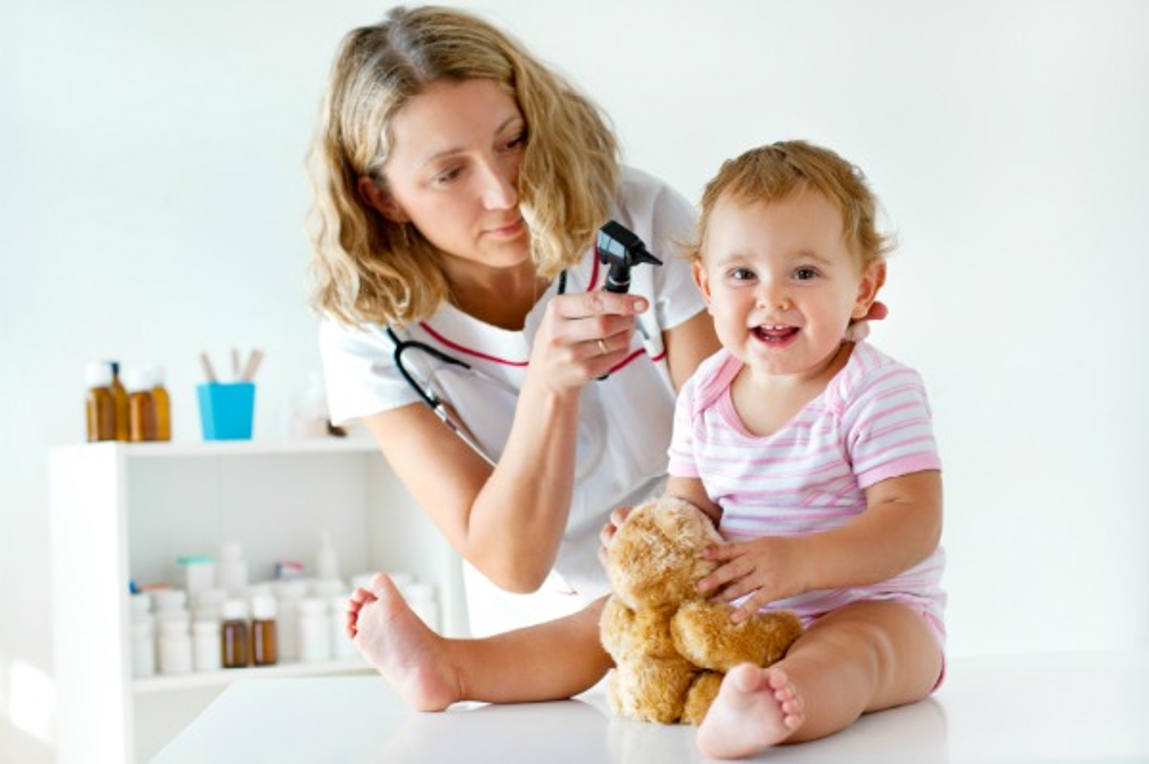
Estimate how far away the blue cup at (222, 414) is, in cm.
316.2
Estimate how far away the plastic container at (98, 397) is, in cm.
304.3
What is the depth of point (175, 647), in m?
3.012
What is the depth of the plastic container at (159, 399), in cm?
308.4
